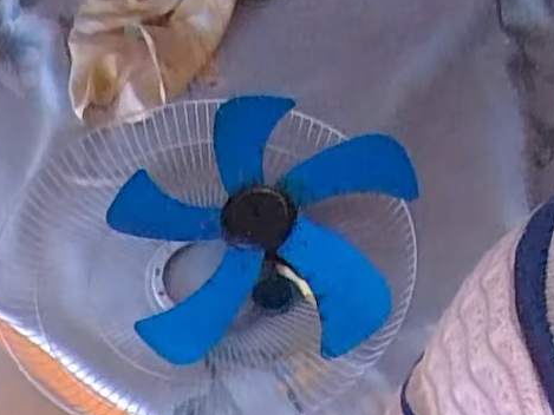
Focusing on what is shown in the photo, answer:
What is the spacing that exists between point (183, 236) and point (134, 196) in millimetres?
74

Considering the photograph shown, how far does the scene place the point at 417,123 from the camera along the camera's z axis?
1030 millimetres

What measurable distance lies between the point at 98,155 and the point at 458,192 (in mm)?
548

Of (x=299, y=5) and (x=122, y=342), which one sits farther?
(x=299, y=5)

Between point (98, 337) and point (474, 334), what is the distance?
55.0cm

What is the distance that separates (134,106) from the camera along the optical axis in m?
0.972

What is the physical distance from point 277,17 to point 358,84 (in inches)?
5.66

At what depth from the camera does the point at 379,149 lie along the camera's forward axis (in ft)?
2.579

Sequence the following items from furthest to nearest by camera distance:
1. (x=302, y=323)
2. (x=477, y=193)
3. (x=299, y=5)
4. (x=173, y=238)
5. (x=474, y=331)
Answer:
(x=477, y=193) → (x=299, y=5) → (x=173, y=238) → (x=302, y=323) → (x=474, y=331)

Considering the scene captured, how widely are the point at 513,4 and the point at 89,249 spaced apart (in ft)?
2.183

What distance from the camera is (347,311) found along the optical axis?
0.728 m

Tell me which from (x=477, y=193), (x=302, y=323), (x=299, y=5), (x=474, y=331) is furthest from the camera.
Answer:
(x=477, y=193)

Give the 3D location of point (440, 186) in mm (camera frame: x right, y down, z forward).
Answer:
(243, -31, 1102)

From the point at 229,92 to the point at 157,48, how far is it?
0.140 m

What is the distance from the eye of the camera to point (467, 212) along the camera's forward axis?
1.136 meters

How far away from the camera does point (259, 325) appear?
744 mm

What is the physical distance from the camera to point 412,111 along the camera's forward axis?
102.1cm

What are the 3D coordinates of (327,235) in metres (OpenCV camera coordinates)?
(0.053, 0.029, 0.775)

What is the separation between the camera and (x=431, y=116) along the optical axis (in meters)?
1.037

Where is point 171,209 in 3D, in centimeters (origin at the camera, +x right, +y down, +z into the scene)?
(-12.0, 0.2, 83.7)

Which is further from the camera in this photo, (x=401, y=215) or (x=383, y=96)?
(x=383, y=96)

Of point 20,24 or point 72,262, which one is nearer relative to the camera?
point 72,262

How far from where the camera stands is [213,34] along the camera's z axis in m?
1.056
